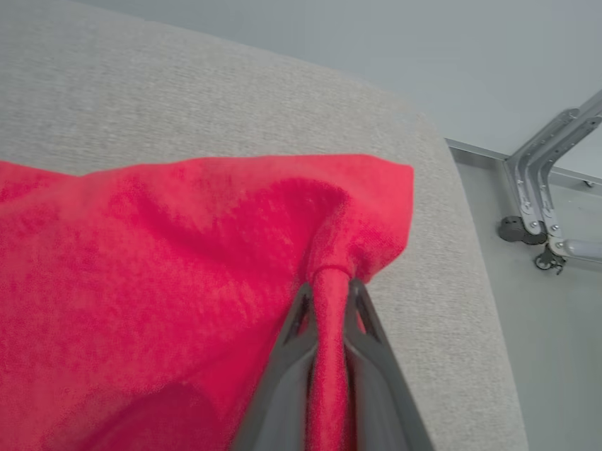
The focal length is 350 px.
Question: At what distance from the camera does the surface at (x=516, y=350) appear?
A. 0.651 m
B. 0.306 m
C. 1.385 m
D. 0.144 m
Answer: A. 0.651 m

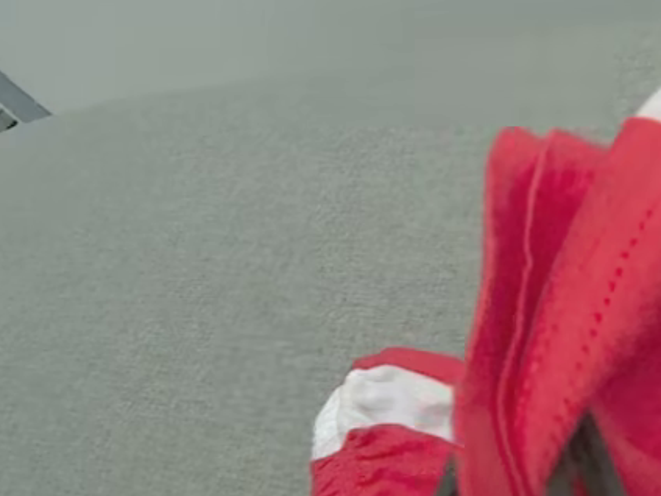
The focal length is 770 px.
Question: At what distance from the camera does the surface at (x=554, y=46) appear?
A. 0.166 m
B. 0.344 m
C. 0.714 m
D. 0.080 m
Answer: B. 0.344 m

